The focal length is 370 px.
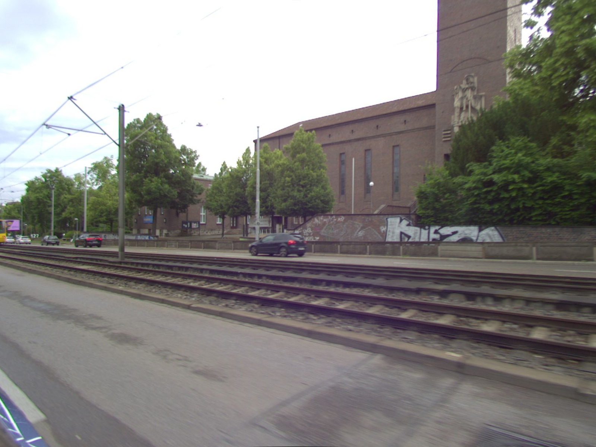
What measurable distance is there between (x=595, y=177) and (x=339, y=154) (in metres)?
42.8

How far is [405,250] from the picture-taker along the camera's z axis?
2049 cm

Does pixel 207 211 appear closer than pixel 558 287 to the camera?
No

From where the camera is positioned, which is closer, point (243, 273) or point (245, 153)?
point (243, 273)

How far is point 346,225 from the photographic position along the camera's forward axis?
25.4m

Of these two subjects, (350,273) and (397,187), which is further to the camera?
(397,187)

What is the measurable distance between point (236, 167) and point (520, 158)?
34.2 m

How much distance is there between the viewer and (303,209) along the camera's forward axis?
3680 cm

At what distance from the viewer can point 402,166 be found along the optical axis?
50.3 m

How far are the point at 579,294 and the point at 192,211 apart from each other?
2056 inches

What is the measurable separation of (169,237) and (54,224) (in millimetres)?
40402

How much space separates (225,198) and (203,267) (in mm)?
30673

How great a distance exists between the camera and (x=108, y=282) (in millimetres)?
11875

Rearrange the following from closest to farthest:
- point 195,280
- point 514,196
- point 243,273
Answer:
point 195,280
point 243,273
point 514,196

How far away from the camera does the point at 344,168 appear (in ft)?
186

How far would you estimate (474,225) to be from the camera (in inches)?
808

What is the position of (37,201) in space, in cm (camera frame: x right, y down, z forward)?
(-5588, -454, 7989)

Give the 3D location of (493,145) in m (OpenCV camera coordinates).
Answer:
(10.71, -4.12, 20.30)

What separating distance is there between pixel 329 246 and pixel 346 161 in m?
34.5

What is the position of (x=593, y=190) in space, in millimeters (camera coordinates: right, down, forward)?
(13091, -1429, 16417)

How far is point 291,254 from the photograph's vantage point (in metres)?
21.6

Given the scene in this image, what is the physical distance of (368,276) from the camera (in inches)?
411

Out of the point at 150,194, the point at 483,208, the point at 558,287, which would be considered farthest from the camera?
the point at 150,194
